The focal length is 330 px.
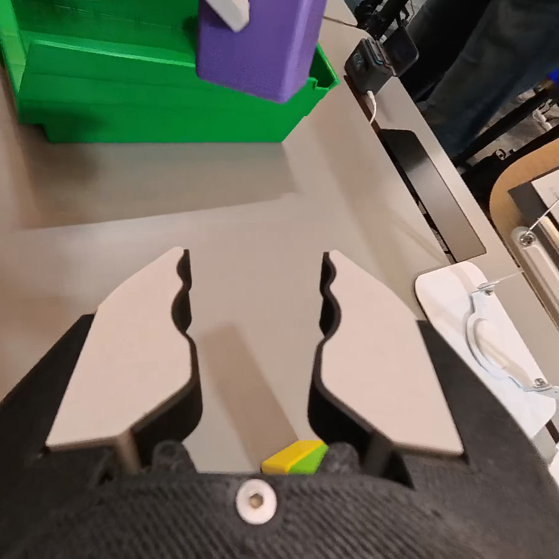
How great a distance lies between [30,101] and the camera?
23.1 cm

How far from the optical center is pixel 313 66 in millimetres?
372

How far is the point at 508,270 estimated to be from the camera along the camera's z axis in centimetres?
58.2

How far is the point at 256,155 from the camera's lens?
39.9 cm

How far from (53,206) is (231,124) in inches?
7.59

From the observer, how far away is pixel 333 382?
76 mm

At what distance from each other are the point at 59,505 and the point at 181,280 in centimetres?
6.5

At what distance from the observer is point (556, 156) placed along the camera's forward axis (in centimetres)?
32.2

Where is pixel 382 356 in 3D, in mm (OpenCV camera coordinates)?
(25, 18, 83)

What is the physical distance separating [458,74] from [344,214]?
877mm

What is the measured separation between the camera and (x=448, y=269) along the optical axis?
0.490m

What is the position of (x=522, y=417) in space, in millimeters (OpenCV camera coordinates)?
(296, 169, 438)

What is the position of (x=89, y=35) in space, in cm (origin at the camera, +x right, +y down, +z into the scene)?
(-20.8, -26.5, 34.2)

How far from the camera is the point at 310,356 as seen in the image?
1.074ft

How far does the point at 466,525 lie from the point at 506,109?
332.8 centimetres

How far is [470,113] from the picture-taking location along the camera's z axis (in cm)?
103.1
